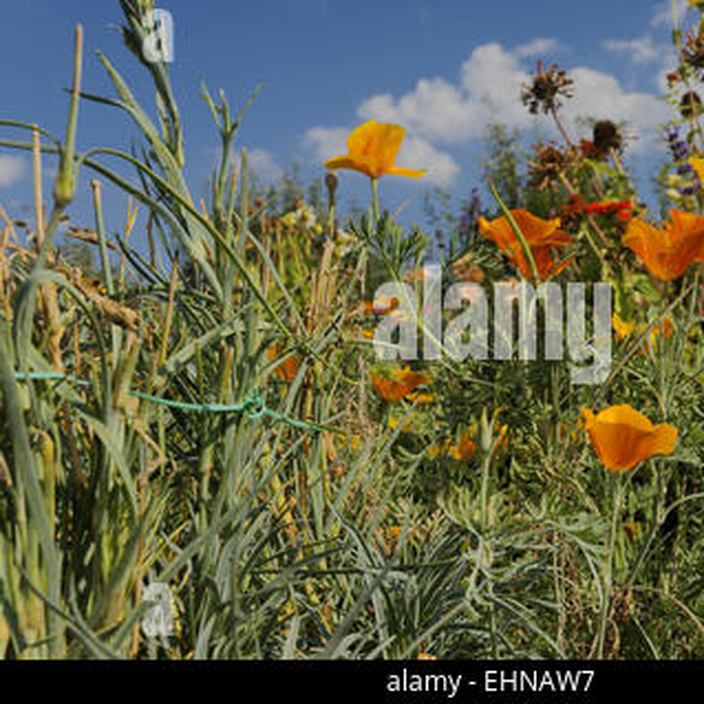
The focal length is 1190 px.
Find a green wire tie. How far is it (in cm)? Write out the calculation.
Pixel: (246, 407)
Opposite edges: (16, 374), (325, 429)
Span in the image = sqrt((325 - 16)^2 + (429 - 374)^2) = 314 px
Physical span ≈ 15.0 cm
Distance from the camera = focal length * physical span / span in the image = 1190 * 15.0 / 314 = 56.8 cm
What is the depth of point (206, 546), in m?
0.56
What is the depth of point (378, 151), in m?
0.71
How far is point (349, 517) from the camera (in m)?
0.67
